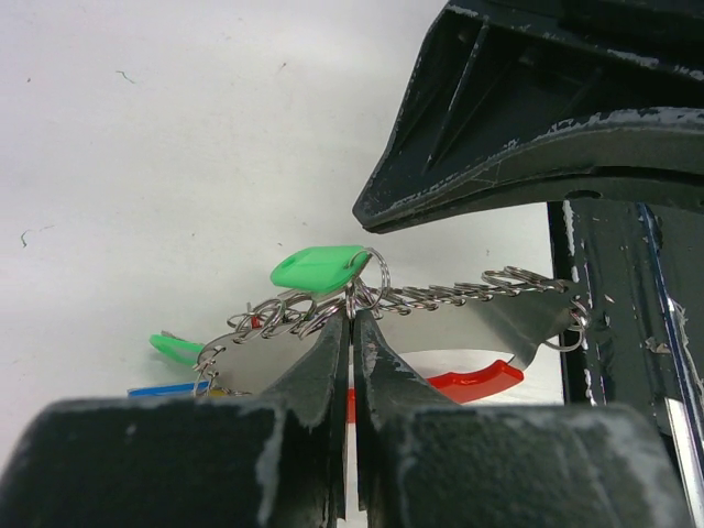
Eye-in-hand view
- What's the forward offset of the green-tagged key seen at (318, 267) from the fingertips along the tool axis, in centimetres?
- 1.3 centimetres.
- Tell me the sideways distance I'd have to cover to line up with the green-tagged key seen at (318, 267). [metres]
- Left by 0.011 metres.
